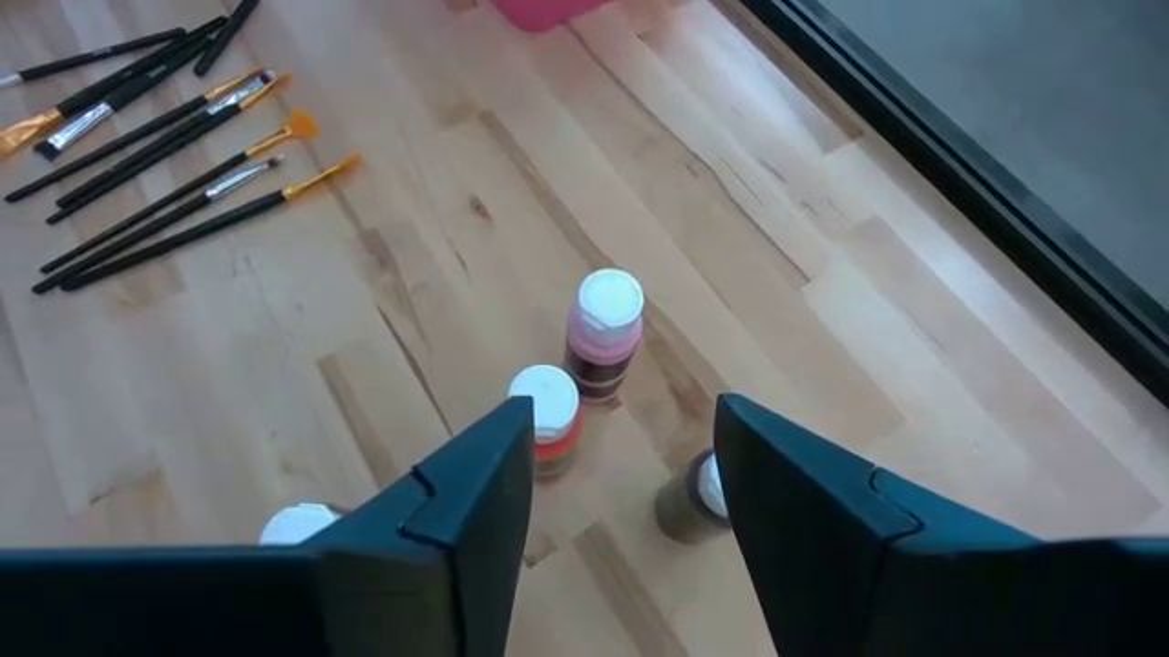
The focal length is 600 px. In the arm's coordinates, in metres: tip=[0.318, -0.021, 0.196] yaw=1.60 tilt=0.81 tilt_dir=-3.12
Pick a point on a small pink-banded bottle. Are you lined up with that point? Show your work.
Small pink-banded bottle: pixel (603, 340)
Where the gripper would land if lowered straight down: (601, 541)
Gap right in the picture: about -0.001 m
Gap up in the picture: about 0.070 m
Picture right, in the arm's axes = (cos(yaw), sin(yaw)) = (cos(1.60), sin(1.60)) = (-0.029, 1.000)
Picture up, in the arm's axes = (-sin(yaw), cos(yaw)) = (-1.000, -0.029)
Move = gap right * picture right + gap up * picture up = -0.001 * (-0.029, 1.000) + 0.070 * (-1.000, -0.029) = (-0.070, -0.003) m
Goal = tip + move = (0.318, -0.021) + (-0.070, -0.003) = (0.248, -0.024) m
Length of the move = sqrt((-0.070)^2 + (-0.003)^2) = 0.070 m
Lined up (within 0.02 m)? 0.070 >= 0.02, so no
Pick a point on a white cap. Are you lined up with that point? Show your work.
White cap: pixel (554, 417)
Where the gripper would land if lowered straight down: (601, 541)
Gap right in the picture: about -0.020 m
Gap up in the picture: about 0.034 m
Picture right, in the arm's axes = (cos(yaw), sin(yaw)) = (cos(1.60), sin(1.60)) = (-0.029, 1.000)
Picture up, in the arm's axes = (-sin(yaw), cos(yaw)) = (-1.000, -0.029)
Move = gap right * picture right + gap up * picture up = -0.020 * (-0.029, 1.000) + 0.034 * (-1.000, -0.029) = (-0.033, -0.021) m
Goal = tip + move = (0.318, -0.021) + (-0.033, -0.021) = (0.285, -0.042) m
Length of the move = sqrt((-0.033)^2 + (-0.021)^2) = 0.039 m
Lined up (within 0.02 m)? 0.039 >= 0.02, so no
